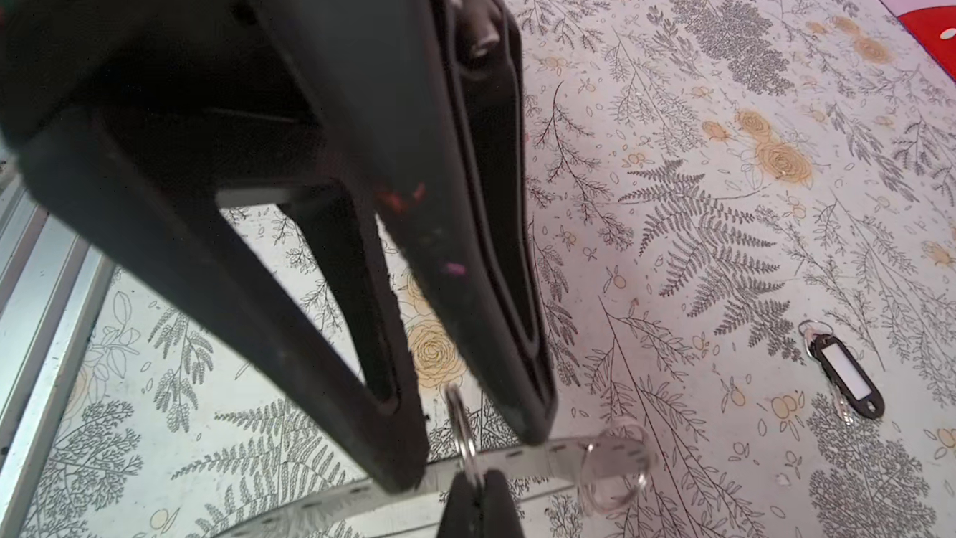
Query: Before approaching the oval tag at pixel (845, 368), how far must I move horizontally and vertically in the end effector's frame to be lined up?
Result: right: 0.221 meters; down: 0.113 meters
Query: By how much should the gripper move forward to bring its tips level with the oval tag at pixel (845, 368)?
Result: 0.157 meters
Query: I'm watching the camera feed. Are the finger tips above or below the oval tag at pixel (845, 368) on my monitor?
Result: below
